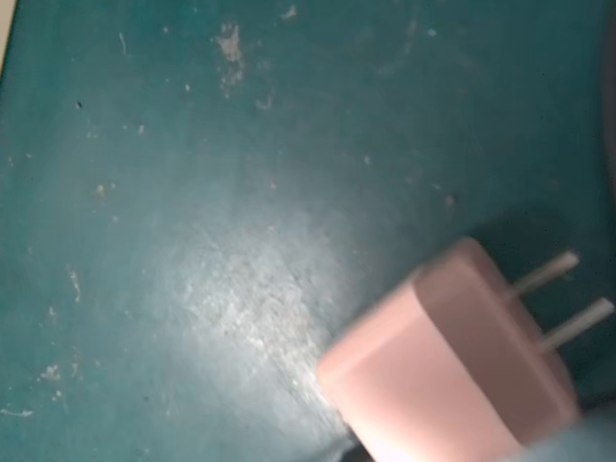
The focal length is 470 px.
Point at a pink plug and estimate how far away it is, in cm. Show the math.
Position in the image: (444, 379)
Opposite edges: (414, 273), (535, 441)
Span in the image = sqrt((535 - 414)^2 + (441 - 273)^2) = 207 px
Real span: about 4.3 cm
Distance from the camera = focal length * real span / span in the image = 470 * 4.3 / 207 = 9.8 cm
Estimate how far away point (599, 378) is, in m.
0.118
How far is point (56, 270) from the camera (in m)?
0.163
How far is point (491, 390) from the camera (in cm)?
10.2
